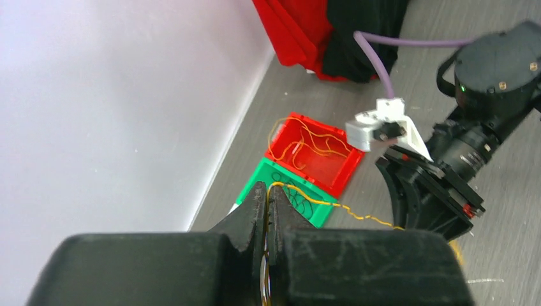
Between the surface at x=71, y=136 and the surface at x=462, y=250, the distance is 71.8 centimeters.
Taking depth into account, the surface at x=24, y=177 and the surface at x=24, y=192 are 2.7 centimeters apart.
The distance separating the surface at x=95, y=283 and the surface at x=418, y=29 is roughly 76.2 centimeters.
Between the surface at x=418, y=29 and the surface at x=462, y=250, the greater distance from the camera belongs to the surface at x=418, y=29.
